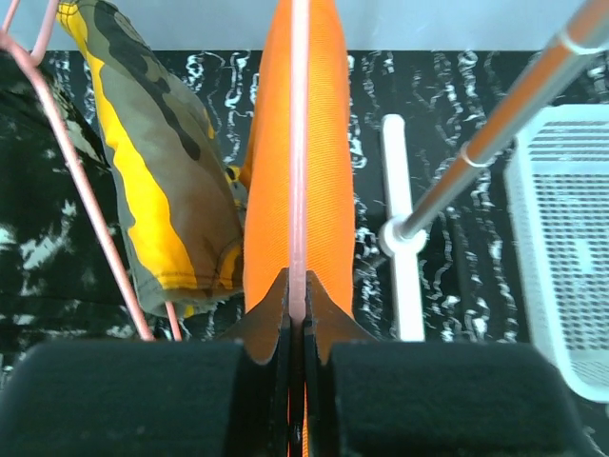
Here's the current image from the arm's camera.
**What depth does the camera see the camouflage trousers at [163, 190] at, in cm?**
The depth is 27.2 centimeters.

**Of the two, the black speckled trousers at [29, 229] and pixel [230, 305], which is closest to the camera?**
Looks like the black speckled trousers at [29, 229].

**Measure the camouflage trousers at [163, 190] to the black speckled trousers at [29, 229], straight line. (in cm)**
Somewhere around 13.1 centimeters.

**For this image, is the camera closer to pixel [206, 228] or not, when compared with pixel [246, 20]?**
yes

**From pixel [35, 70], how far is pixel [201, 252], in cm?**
approx 16.8 centimeters

